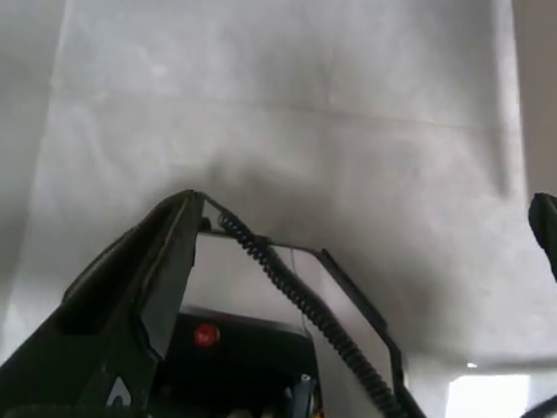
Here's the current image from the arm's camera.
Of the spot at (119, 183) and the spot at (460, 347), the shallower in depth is the spot at (460, 347).
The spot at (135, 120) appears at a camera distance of 35 inches.
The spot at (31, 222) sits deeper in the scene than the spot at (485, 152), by 10 inches.
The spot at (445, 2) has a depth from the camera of 29 inches.
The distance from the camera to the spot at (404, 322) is 28 inches.
